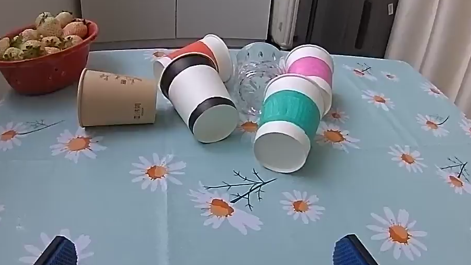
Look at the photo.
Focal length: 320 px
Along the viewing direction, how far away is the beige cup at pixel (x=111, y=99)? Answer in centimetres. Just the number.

33.8

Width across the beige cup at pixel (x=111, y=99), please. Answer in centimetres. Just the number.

5.7

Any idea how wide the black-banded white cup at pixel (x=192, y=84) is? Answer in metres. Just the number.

0.060

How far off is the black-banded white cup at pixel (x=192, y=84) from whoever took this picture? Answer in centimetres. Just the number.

34.5

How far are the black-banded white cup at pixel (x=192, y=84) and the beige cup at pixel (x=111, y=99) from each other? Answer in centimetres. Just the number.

9.0

